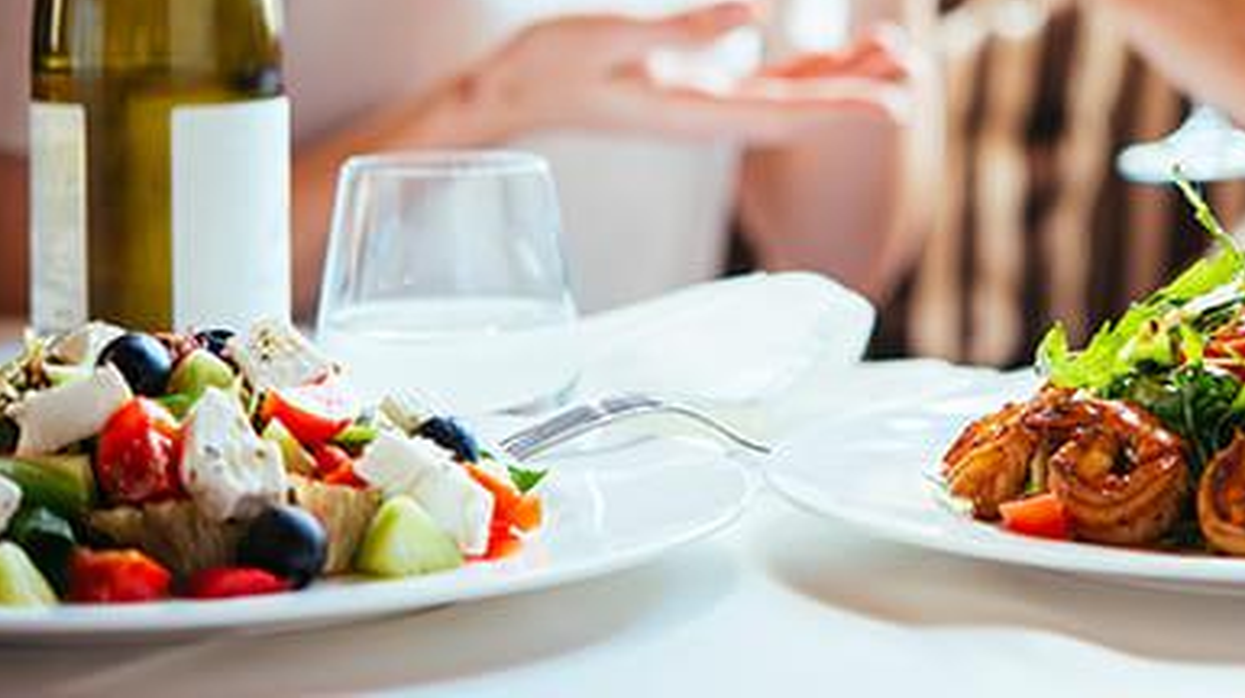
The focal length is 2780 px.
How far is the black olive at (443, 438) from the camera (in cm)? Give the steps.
Edges: (422, 419), (480, 455)
True span ≈ 2.1 cm
Span in the image = √((480 - 422)² + (455 - 419)²) = 68 px
Distance = focal length · true span / span in the image = 2780 · 2.1 / 68 = 85.9 cm
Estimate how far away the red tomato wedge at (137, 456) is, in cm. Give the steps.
Edges: (137, 397), (137, 504)
True span ≈ 3.1 cm
Span in the image = 504 - 397 = 107 px
Distance = focal length · true span / span in the image = 2780 · 3.1 / 107 = 80.5 cm
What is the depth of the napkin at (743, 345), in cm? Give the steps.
Edges: (584, 320), (853, 382)
True span ≈ 11.7 cm
Span in the image = √((853 - 584)² + (382 - 320)²) = 276 px
Distance = focal length · true span / span in the image = 2780 · 11.7 / 276 = 117.8 cm
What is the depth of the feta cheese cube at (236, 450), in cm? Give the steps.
Edges: (222, 390), (222, 520)
True span ≈ 3.7 cm
Span in the image = 520 - 390 = 130 px
Distance = focal length · true span / span in the image = 2780 · 3.7 / 130 = 79.1 cm
